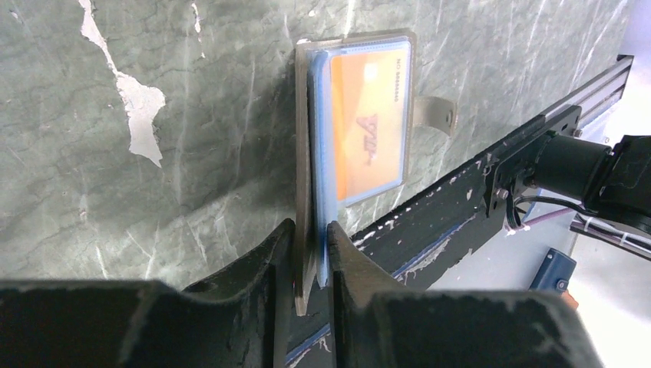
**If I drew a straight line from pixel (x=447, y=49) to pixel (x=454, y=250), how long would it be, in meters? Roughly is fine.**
0.20 meters

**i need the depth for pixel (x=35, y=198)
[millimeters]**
122 millimeters

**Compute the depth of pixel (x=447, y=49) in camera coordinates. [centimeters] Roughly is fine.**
23 centimeters

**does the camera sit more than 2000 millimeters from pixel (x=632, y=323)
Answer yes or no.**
no

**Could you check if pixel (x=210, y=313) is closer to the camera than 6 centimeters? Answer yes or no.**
yes

